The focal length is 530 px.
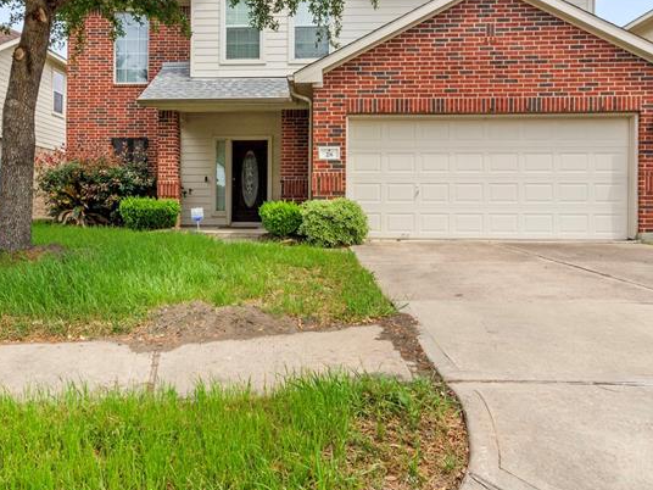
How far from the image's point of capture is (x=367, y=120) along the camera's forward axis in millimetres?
9725

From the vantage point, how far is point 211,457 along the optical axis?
2.00m

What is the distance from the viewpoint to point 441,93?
377 inches

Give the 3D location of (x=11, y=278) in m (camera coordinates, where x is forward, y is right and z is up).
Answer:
(4.41, -2.80, -0.29)

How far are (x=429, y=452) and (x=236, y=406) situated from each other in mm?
855

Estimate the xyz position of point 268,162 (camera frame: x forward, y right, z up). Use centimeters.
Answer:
(1249, -144, 200)

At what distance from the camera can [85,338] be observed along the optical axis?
3.65m

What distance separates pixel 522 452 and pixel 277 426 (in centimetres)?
97

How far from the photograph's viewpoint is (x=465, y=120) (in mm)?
9811

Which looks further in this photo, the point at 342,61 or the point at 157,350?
the point at 342,61

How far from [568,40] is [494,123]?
6.19 feet

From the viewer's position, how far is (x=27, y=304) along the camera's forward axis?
13.0 feet

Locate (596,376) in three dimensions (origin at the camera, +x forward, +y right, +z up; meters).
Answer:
(3.12, 1.43, -0.69)

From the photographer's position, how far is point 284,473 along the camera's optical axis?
6.45 feet

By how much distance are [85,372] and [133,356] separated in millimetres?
356

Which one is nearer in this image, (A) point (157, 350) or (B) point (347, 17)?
(A) point (157, 350)

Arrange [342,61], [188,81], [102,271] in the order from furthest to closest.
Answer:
[188,81], [342,61], [102,271]

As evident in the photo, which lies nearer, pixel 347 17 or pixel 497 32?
pixel 497 32

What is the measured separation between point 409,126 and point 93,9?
5.84m

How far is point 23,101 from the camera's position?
5628 millimetres

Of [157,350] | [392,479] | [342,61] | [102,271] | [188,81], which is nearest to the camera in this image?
[392,479]

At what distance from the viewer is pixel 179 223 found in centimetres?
1226

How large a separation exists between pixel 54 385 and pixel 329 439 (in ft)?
5.15
